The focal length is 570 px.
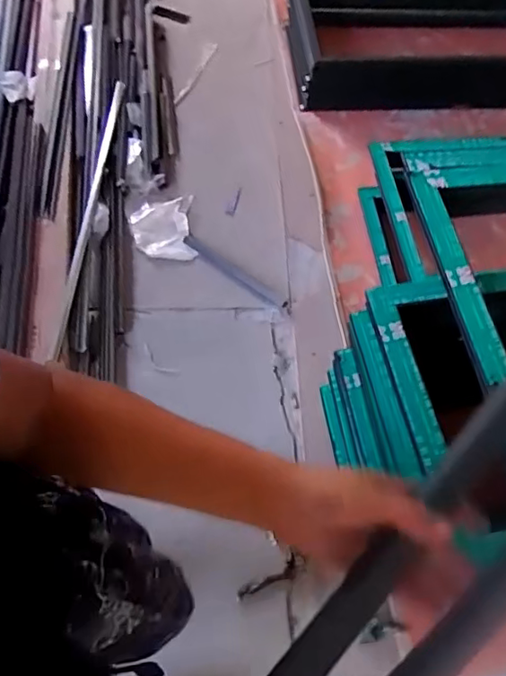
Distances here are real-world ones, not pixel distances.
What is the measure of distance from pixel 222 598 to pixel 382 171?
1292 mm

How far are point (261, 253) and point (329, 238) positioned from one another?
9.24 inches

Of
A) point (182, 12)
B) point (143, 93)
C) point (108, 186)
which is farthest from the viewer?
point (182, 12)

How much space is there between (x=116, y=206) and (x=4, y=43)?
110.3cm

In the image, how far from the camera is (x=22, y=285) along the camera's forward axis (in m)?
1.737

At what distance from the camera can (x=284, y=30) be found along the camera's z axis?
243.1 cm

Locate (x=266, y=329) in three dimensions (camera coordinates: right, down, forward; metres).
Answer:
(0.040, -0.025, 1.733)

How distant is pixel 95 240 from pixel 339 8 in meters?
1.615

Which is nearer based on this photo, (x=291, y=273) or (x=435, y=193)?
(x=435, y=193)

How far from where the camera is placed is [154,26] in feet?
8.048

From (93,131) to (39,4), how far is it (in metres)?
0.722

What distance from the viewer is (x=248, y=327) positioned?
1.747 meters

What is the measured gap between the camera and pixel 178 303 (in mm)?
1766

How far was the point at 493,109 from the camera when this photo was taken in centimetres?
230.2

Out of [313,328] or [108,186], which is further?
[108,186]

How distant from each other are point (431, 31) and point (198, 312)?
1.774m

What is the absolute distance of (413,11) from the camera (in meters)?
2.489

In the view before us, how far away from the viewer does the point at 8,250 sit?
174.4 centimetres

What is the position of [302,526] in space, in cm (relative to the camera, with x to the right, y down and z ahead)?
(3.6, 13.5, 40.9)

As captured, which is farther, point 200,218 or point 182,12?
point 182,12

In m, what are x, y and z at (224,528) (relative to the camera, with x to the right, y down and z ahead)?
(-0.071, 0.479, 1.444)

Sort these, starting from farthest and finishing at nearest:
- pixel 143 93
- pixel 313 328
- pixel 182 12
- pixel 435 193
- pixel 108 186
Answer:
pixel 182 12 > pixel 143 93 > pixel 108 186 > pixel 313 328 > pixel 435 193

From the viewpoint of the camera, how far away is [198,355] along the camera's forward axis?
1711 millimetres
